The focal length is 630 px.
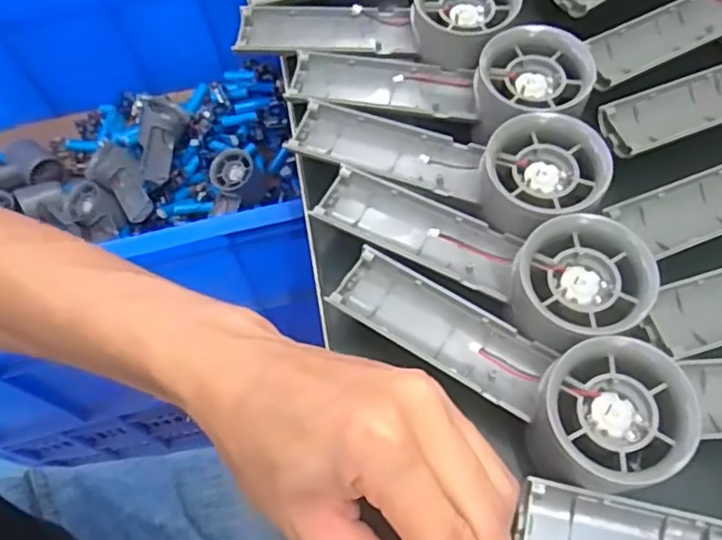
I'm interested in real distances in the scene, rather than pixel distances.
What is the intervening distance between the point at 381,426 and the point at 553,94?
0.685 feet

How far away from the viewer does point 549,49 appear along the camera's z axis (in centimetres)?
32.5

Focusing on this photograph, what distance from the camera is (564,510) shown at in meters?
0.25

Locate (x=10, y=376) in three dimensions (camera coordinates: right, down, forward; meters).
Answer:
(-0.309, 0.094, 0.567)

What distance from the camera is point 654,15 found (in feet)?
1.19

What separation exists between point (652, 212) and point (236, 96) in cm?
68.9

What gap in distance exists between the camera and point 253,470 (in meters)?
0.21

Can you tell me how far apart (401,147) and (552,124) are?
0.259ft

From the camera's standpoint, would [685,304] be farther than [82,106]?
No

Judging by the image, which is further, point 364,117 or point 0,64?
point 0,64

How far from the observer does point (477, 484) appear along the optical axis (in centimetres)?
20.5

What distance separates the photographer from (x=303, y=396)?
20.9 cm

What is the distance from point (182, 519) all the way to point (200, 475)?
3.3 centimetres

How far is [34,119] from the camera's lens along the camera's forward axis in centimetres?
88.3

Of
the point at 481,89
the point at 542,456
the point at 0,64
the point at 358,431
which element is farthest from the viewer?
the point at 0,64

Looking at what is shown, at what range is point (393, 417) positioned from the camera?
0.631 ft

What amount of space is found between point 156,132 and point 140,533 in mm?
554

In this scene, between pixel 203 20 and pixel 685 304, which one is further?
pixel 203 20

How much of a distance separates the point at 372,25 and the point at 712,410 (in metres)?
0.28

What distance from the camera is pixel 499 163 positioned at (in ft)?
0.97

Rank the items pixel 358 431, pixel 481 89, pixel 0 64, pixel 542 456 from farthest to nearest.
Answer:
pixel 0 64, pixel 481 89, pixel 542 456, pixel 358 431

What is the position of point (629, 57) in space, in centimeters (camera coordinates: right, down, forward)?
(15.6, -12.3, 36.1)

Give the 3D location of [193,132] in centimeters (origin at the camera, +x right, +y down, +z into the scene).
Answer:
(-22.1, -18.3, 85.1)
